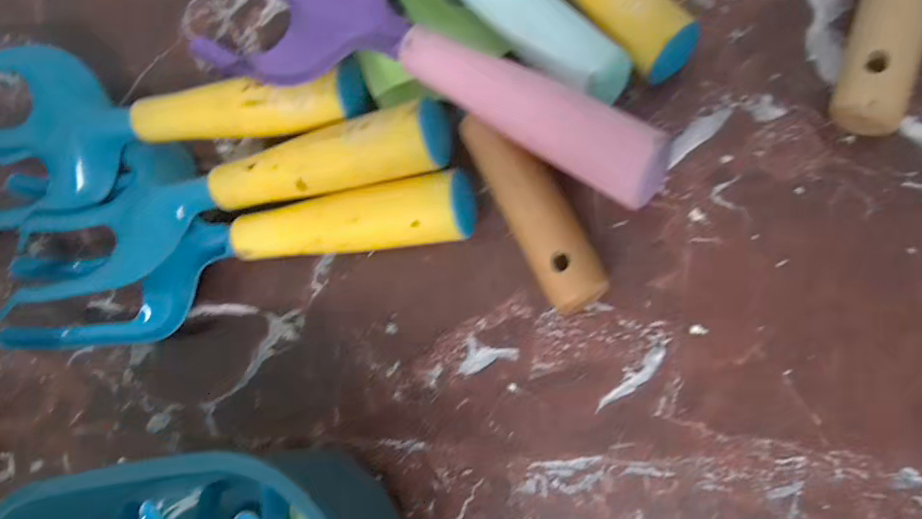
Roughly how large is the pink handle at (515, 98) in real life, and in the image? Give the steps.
Physical size: about 10.4 cm
Edge pixels: (405, 37), (662, 179)
Size in the image = sqrt((662 - 405)^2 + (179 - 37)^2) = 294 px
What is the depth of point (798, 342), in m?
0.24
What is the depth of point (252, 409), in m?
0.29
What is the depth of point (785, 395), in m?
0.24
